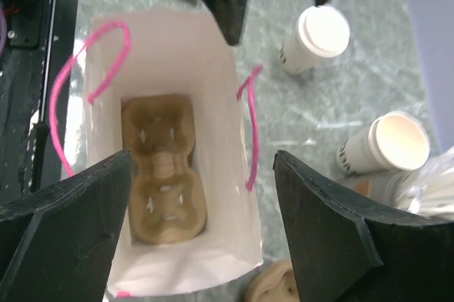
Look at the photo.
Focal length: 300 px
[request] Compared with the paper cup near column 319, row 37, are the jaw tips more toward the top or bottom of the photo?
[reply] Bottom.
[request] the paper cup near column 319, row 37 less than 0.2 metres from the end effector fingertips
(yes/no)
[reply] No.
